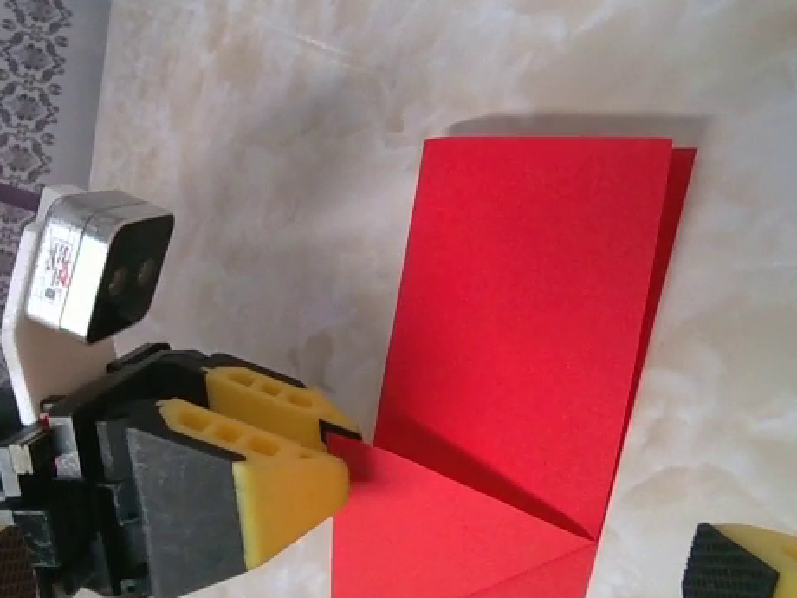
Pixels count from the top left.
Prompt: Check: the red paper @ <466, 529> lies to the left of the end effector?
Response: no

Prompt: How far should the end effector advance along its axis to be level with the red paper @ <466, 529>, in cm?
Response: approximately 8.9 cm

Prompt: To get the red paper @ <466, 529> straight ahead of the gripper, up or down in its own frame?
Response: down

